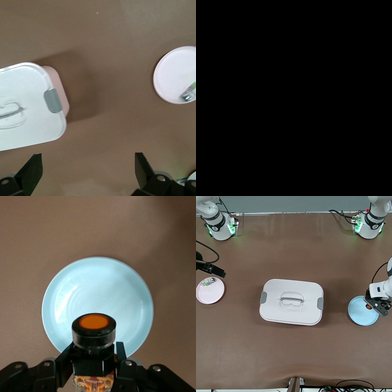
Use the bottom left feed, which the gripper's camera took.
Operator: need width of the switch seen at column 93, row 328
Robot: 3.3 cm
Operator: Judging from the image, how far is the switch seen at column 93, row 328 from the plate seen at column 96, row 281?
Robot: 14.9 cm
Operator: What would the switch seen at column 93, row 328 measure tip to tip?
Robot: 5.3 cm
Operator: how far away is the plate seen at column 96, row 281 from the camera in this shot
Robot: 26.6 cm
Operator: How far is the switch seen at column 93, row 328 from where the picture was taken?
Robot: 12.5 cm
